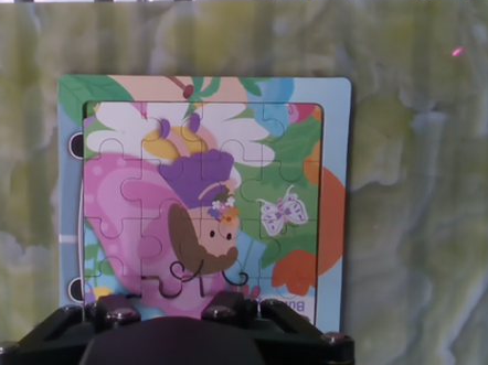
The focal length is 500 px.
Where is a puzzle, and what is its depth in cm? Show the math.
Position in the image: (212, 188)
Opposite edges: (81, 201), (343, 204)
Size in the image = √((343 - 81)² + (204 - 201)²) = 262 px
Real size ≈ 13.8 cm
Depth = focal length · real size / size in the image = 500 · 13.8 / 262 = 26.3 cm
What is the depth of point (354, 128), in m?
0.26
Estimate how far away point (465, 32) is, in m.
0.26
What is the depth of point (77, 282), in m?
0.27
